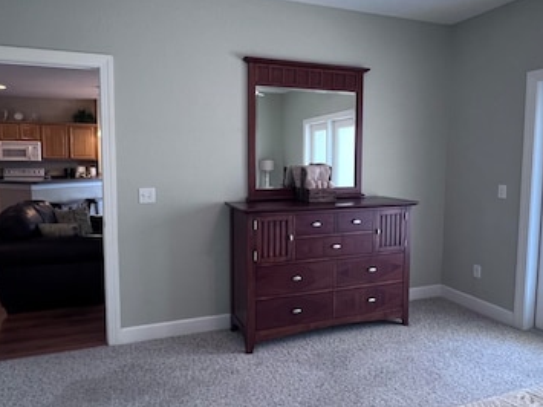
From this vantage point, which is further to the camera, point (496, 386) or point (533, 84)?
point (533, 84)

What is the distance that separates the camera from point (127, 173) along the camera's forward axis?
2.96 meters

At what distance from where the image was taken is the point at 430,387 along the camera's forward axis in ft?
8.26

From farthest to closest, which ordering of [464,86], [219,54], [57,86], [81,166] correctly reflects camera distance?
[81,166]
[57,86]
[464,86]
[219,54]

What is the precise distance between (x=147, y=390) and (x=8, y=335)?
1.53m

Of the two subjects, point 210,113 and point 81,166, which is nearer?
point 210,113

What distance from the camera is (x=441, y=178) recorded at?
407 centimetres

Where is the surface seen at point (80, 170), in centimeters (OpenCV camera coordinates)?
(-391, -69, 804)

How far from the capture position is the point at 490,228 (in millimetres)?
3631

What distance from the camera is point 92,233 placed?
4417 millimetres

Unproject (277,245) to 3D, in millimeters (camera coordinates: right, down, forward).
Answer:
(37, 298, 2920)

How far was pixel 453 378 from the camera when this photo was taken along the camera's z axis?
2.63m

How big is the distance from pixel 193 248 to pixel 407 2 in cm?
270

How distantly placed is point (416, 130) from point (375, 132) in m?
0.47

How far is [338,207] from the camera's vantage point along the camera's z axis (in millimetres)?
3082

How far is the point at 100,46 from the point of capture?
280 centimetres

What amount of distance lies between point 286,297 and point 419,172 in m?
1.94

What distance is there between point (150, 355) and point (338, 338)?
56.1 inches

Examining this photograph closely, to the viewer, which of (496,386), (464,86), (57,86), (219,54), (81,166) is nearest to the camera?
(496,386)

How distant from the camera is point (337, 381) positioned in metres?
2.58

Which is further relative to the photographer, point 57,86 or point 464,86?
point 57,86

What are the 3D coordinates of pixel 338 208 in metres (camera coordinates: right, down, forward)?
(0.51, 0.03, 3.08)

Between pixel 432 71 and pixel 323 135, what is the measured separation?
134 cm
